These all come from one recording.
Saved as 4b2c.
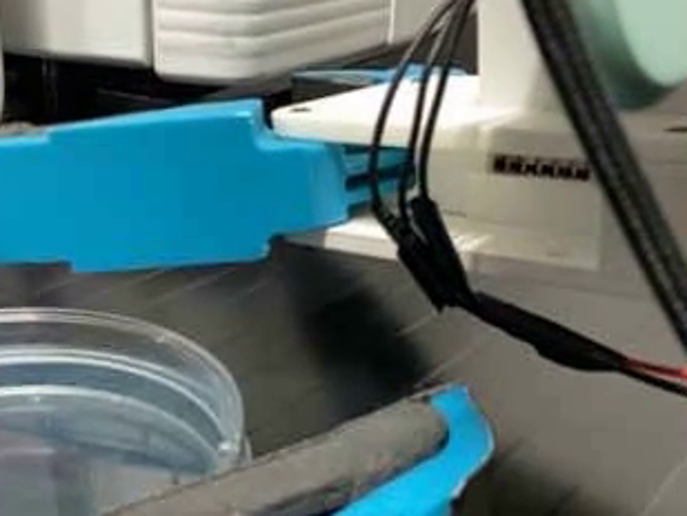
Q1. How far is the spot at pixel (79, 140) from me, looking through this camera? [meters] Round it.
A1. The spot at pixel (79, 140) sits about 0.23 m away.

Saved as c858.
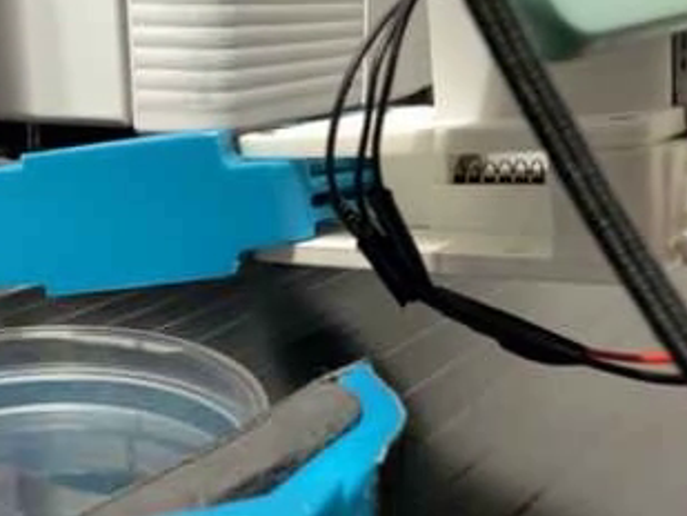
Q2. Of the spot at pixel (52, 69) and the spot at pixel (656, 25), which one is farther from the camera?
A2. Probably the spot at pixel (52, 69).

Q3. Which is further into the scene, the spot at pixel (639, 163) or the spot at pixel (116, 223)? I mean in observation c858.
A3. The spot at pixel (116, 223) is deeper.

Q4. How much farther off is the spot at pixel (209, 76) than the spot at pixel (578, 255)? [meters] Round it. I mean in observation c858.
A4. 0.21 m, approximately.

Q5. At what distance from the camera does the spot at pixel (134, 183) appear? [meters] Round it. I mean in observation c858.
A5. Maybe 0.23 m.

